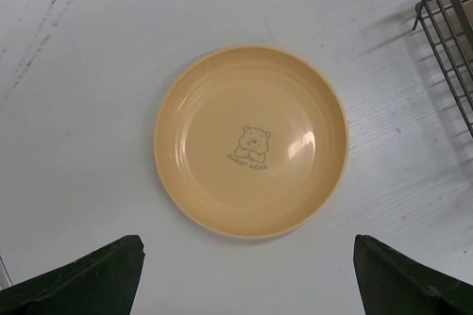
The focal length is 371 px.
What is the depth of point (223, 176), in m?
0.394
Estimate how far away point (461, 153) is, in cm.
39.1
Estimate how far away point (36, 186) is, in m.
0.407
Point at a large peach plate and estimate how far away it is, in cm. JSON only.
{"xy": [250, 142], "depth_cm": 39.6}
